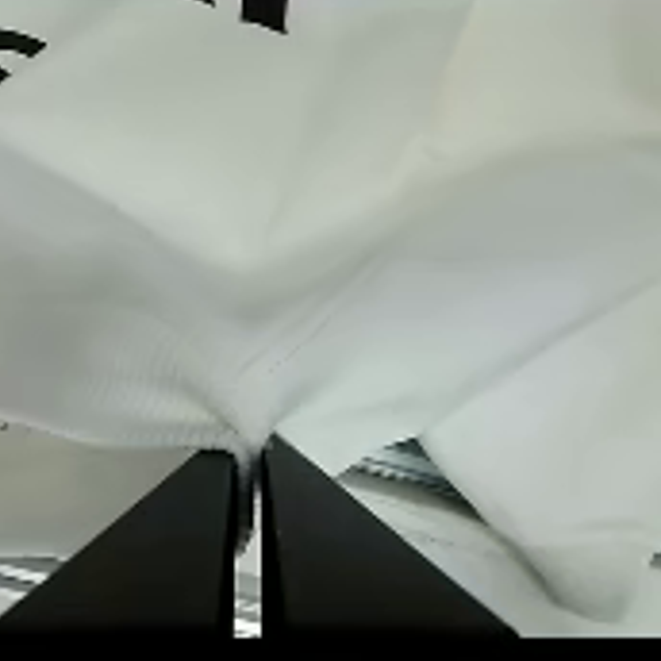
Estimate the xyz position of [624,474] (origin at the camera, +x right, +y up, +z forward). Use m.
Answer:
(0.136, -0.067, 0.423)

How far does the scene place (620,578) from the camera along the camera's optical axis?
0.44 m

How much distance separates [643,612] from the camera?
464 millimetres

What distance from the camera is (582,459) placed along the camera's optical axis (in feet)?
1.38

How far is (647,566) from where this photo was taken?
0.46 meters

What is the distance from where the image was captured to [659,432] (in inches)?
16.47

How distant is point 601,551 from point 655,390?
8.4cm

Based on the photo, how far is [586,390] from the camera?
408 millimetres

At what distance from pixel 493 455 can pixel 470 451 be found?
1.1 cm

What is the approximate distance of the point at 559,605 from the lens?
459 mm

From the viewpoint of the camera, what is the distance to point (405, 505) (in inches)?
17.06

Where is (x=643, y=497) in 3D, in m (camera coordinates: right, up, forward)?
(0.146, -0.079, 0.427)

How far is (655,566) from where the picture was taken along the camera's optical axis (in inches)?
17.93

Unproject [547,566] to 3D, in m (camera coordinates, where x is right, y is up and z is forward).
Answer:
(0.105, -0.115, 0.438)
